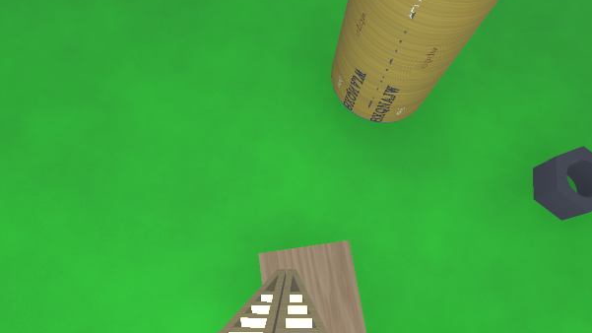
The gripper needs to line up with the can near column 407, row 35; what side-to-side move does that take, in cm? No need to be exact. Right 5 cm
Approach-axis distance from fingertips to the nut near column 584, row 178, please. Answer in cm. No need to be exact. 9 cm
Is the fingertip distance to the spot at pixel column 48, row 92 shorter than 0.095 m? No
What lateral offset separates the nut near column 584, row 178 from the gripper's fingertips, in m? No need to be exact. Right 0.19 m
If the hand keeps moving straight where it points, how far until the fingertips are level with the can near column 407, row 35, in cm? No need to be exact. 4 cm
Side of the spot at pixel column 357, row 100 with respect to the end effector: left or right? Right
